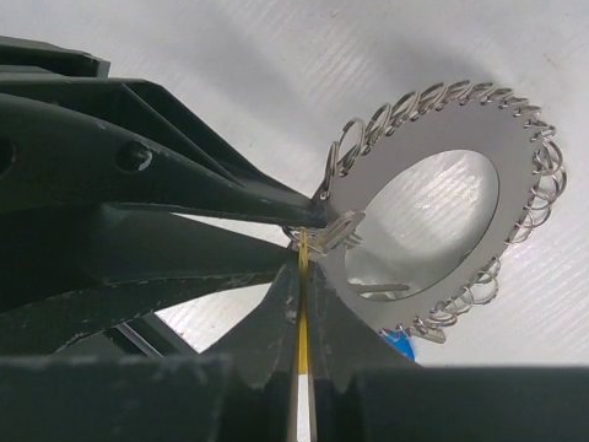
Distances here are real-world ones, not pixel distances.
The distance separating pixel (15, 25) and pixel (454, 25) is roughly 0.241 meters.
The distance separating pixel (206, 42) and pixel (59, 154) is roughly 0.184 meters.
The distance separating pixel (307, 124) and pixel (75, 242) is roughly 0.168 meters.
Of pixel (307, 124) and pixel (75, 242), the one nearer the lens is pixel (75, 242).
